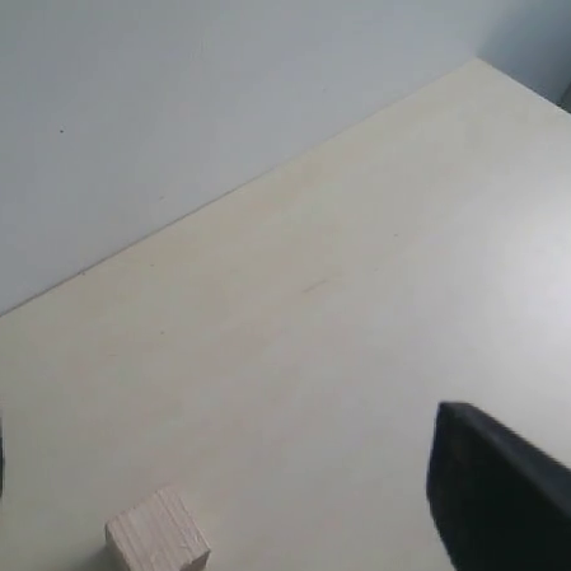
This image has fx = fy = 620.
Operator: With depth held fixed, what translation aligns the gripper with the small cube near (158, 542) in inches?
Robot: left 1.5 inches; down 8.6 inches
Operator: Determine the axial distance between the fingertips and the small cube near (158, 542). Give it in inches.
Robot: 8.1 inches
